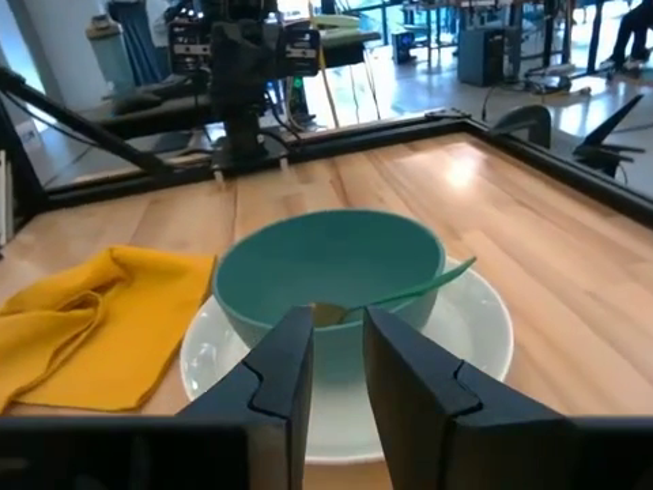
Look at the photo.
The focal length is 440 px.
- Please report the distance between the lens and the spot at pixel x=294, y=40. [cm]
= 55.1
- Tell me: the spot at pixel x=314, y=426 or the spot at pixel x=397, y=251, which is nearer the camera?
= spot at pixel x=314, y=426
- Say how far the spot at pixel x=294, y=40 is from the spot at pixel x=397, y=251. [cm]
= 35.4
